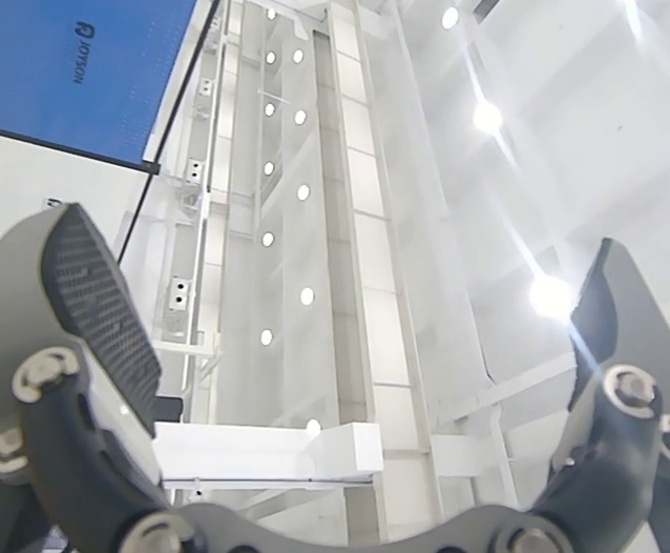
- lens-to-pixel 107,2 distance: 2.22 metres
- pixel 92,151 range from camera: 3.06 metres
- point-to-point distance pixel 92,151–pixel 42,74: 0.59 metres
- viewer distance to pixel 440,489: 7.81 metres
